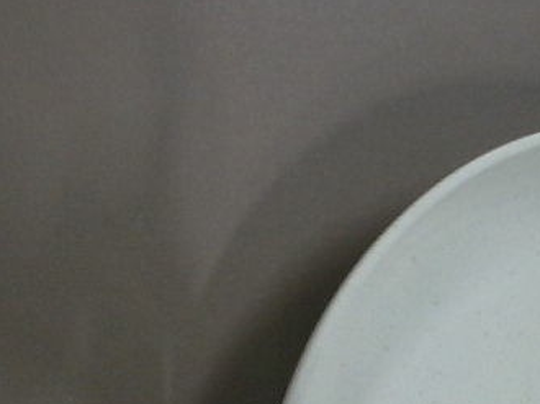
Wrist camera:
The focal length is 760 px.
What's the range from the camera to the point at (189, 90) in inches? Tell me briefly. The estimated depth of the point at (189, 90) from the camera is 7.0in.
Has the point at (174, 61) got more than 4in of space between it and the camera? Yes.
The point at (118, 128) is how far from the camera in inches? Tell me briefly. The range from the camera to the point at (118, 128) is 6.8in.
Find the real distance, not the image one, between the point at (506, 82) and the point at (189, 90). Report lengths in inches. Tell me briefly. The point at (506, 82) and the point at (189, 90) are 3.6in apart.
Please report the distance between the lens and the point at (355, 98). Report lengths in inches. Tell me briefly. Looking through the camera, the point at (355, 98) is about 7.7in away.
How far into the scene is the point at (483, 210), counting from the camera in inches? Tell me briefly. The point at (483, 210) sits 7.6in from the camera.
